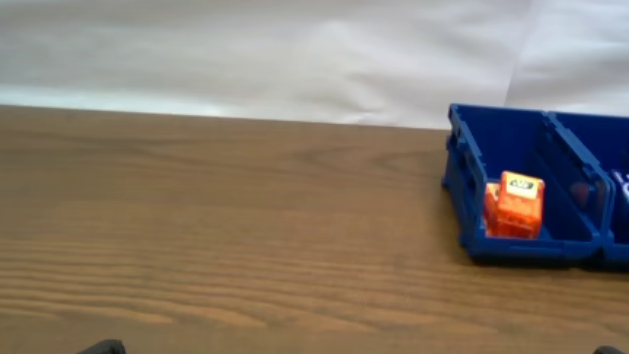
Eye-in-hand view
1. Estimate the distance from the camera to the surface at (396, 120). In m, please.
0.616
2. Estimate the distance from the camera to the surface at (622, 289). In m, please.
0.360
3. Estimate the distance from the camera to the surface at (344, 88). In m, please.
0.603
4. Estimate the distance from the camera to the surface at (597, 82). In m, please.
0.568
